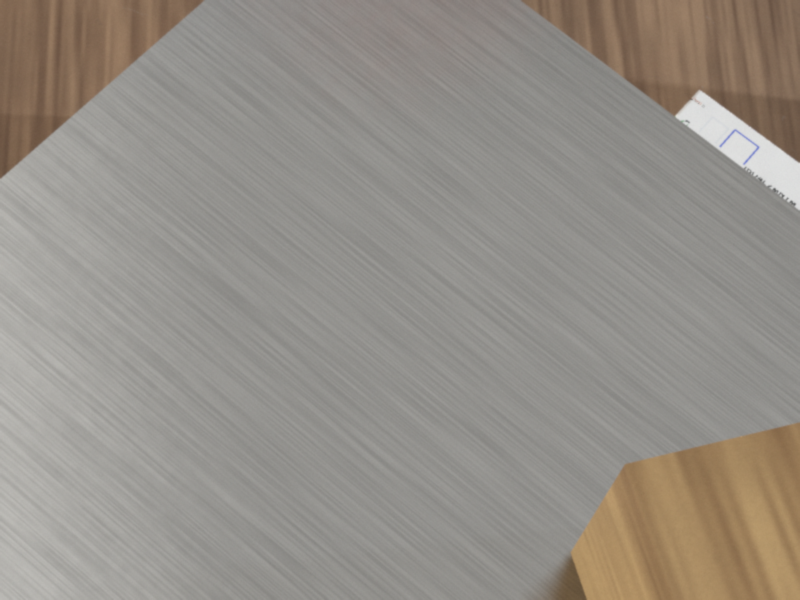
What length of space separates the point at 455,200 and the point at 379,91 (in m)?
0.03

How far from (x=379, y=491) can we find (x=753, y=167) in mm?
260

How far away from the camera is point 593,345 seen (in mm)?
423

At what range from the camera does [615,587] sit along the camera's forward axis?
37.9cm

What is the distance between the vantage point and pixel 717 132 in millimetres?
627

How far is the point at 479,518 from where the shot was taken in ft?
1.32

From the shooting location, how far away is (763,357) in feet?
1.40

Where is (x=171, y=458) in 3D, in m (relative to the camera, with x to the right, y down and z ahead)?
(-0.045, 0.031, 0.399)

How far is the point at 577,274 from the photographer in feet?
1.41

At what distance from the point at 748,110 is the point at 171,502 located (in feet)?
1.44

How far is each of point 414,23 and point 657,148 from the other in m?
0.06

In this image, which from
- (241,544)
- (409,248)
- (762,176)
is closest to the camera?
(241,544)

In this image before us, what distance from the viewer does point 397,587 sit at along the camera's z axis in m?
0.39

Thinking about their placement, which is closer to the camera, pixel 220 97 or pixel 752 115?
pixel 220 97

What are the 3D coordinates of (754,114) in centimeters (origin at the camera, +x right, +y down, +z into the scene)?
(13.7, -7.1, 78.1)

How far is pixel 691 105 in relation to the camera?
630mm

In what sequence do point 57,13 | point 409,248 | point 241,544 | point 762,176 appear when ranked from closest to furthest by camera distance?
point 241,544
point 409,248
point 762,176
point 57,13

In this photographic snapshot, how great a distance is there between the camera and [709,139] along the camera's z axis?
24.61 inches

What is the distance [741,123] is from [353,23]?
212mm

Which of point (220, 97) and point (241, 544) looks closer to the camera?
point (241, 544)

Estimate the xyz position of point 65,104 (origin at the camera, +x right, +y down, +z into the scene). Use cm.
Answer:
(-12.2, -7.2, 74.1)

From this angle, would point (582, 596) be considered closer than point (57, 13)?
Yes

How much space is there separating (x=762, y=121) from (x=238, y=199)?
0.40 meters
